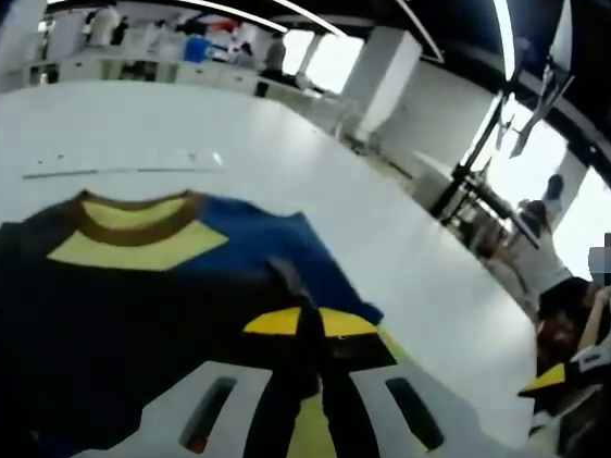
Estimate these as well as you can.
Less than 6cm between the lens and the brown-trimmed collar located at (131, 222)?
Nope
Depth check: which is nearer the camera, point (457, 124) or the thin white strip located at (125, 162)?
The thin white strip located at (125, 162)
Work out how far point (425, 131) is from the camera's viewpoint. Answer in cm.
About 373.6cm
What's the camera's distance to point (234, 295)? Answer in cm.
About 15.3cm
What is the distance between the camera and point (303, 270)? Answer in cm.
About 19.6cm
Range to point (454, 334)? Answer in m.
About 0.210m
